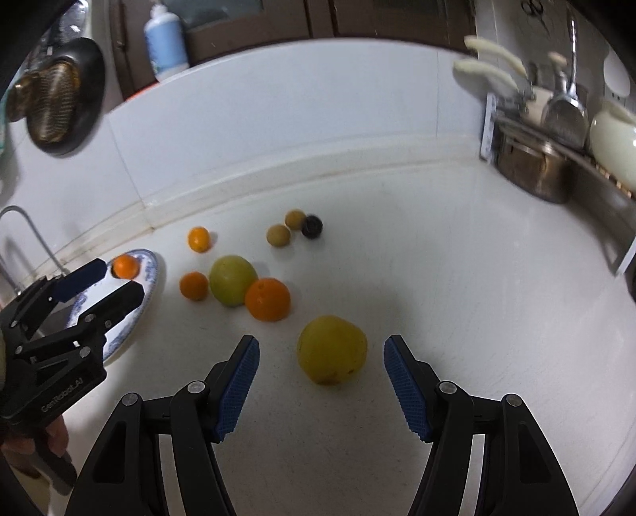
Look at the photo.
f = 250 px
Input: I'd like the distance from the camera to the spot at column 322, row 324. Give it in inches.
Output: The camera is 6.2 in from the spot at column 322, row 324.
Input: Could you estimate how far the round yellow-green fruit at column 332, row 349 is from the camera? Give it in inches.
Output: About 5.7 in.
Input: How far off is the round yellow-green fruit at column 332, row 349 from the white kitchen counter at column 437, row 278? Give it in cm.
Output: The distance is about 14.3 cm.
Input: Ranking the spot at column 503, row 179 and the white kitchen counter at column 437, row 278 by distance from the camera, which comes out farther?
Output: The spot at column 503, row 179, I'd say.
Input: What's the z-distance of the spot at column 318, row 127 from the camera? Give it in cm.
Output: About 35.2 cm.
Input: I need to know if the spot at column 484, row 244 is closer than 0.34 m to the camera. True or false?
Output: True.
